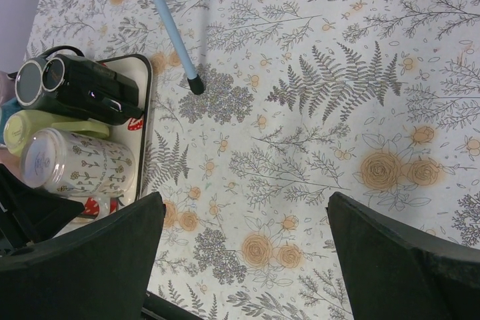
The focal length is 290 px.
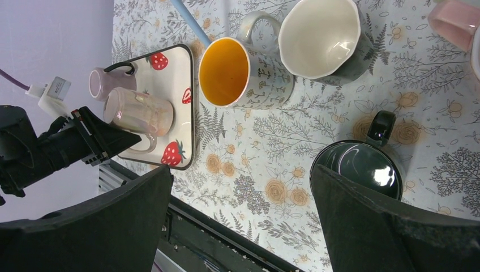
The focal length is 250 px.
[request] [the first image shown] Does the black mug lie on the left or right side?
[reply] left
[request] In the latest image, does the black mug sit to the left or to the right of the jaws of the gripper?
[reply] right
